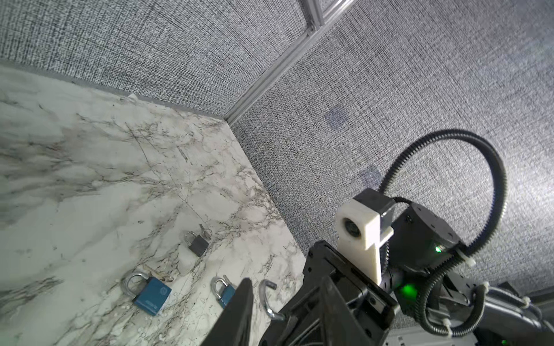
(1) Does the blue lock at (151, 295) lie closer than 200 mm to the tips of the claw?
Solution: Nope
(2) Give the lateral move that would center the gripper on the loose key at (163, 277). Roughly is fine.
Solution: Left by 193 mm
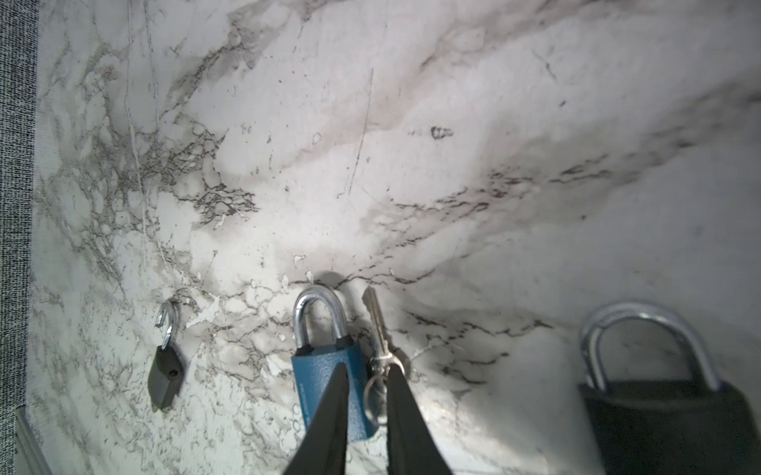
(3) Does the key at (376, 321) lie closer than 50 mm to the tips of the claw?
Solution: Yep
